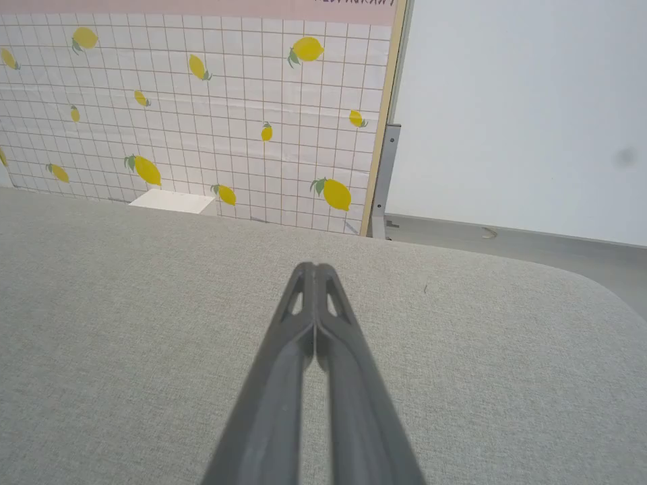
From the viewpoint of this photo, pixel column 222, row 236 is 425 millimeters away.
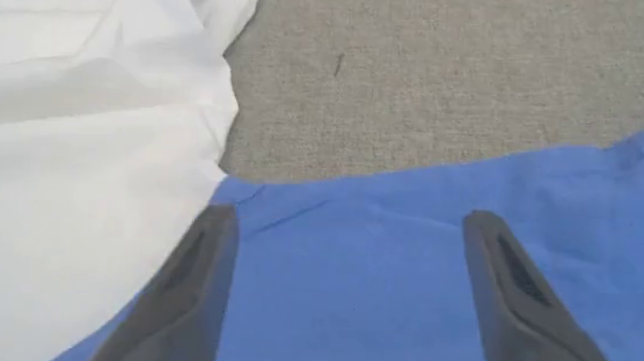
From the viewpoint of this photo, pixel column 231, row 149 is 241 millimeters away.
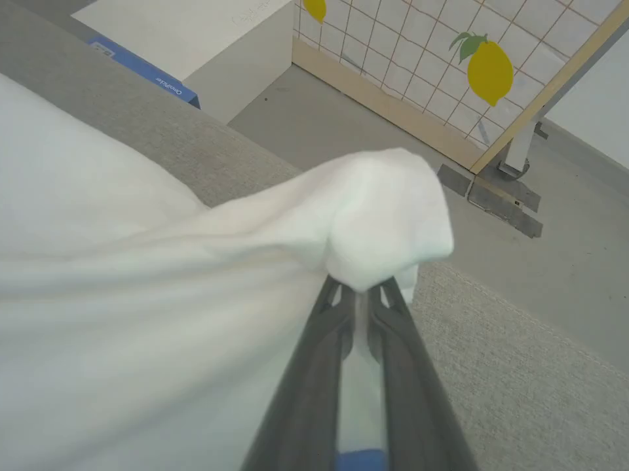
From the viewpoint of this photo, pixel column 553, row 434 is 152 millimeters away.
